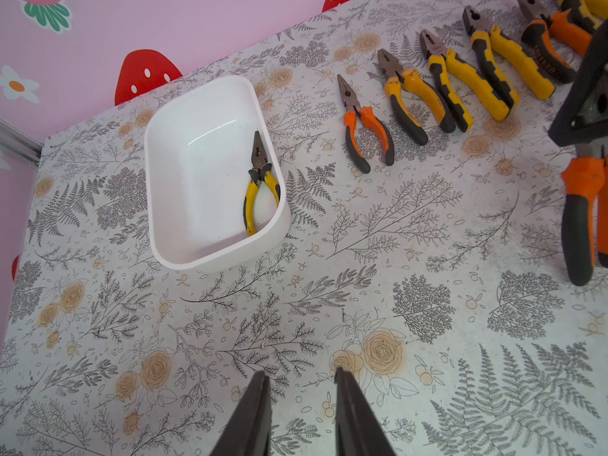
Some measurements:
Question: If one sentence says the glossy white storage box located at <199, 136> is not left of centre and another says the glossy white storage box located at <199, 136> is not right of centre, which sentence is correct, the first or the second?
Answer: the second

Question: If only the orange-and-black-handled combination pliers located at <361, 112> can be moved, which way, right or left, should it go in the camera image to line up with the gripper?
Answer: left

